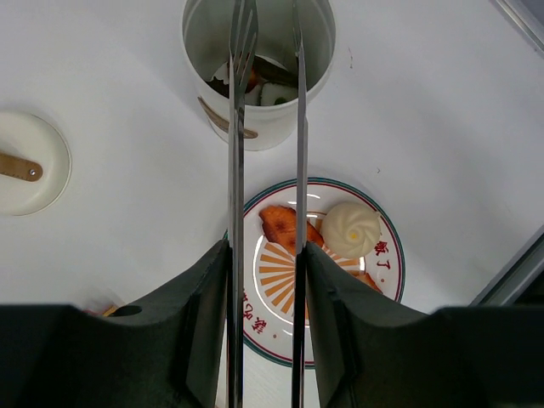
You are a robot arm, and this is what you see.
lens-to-point at column 126, row 252 distance	35.0 cm
lens-to-point at column 457, row 150 distance	38.1 cm
the point at column 526, row 348 depth estimate	3.2 cm
the point at column 116, row 256 range from camera	34.9 cm
lens-to-point at column 223, row 265 distance	12.4 cm
